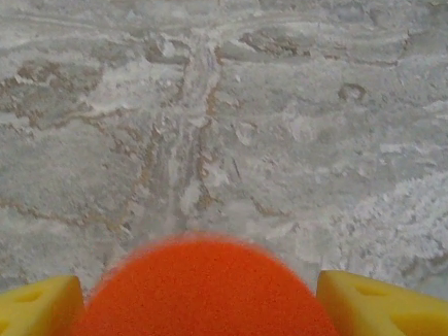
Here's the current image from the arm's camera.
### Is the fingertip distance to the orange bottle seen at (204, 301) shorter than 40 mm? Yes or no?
yes

